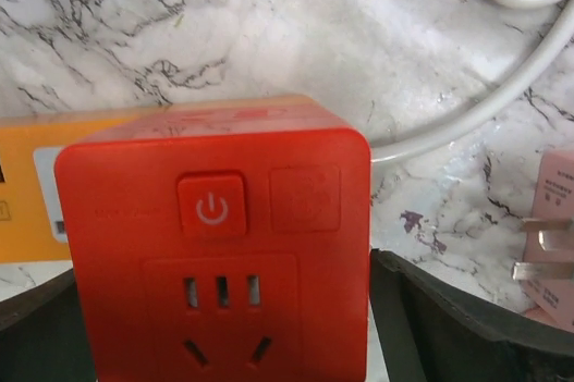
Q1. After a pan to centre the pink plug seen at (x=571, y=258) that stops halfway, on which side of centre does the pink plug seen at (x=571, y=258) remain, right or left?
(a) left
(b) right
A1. (b)

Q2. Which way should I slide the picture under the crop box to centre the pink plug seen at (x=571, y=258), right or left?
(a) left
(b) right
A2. (a)

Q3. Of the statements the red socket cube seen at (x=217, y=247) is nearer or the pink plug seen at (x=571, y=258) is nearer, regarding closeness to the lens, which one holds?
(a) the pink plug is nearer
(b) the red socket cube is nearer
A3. (b)

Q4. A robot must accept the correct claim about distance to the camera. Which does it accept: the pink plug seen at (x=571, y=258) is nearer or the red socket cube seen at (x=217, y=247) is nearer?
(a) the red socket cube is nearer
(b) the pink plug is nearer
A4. (a)

